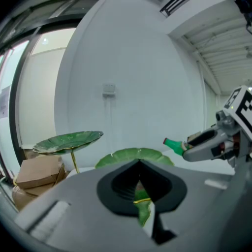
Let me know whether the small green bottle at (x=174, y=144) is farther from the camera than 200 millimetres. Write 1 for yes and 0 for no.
0
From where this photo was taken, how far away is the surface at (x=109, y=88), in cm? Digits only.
47.4
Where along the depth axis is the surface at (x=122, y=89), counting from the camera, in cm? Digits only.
52.8
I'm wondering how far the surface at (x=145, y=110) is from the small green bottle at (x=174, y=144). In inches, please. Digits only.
19.1
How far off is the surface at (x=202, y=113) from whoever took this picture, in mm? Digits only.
1048
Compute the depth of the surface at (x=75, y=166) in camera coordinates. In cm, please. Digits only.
16.8
